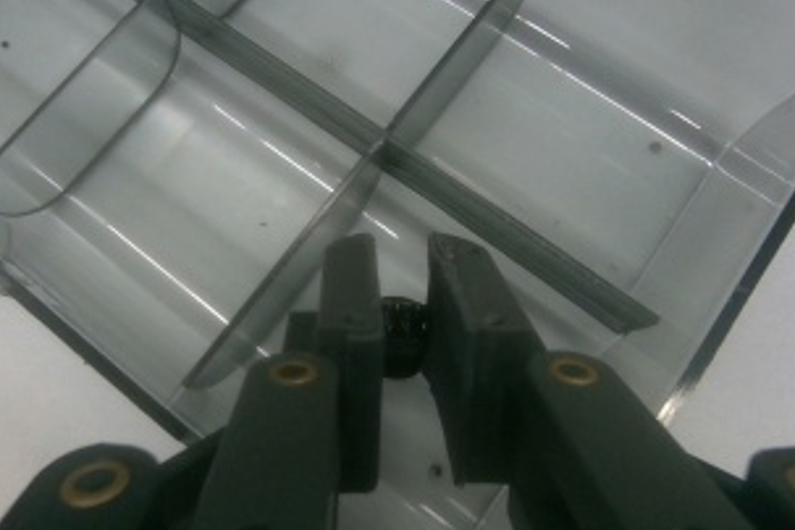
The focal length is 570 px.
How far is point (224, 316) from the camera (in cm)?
12.8
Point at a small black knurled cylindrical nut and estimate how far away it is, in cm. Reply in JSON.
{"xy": [402, 313], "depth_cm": 9.5}
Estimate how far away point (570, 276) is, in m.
0.116
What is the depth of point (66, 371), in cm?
12.7
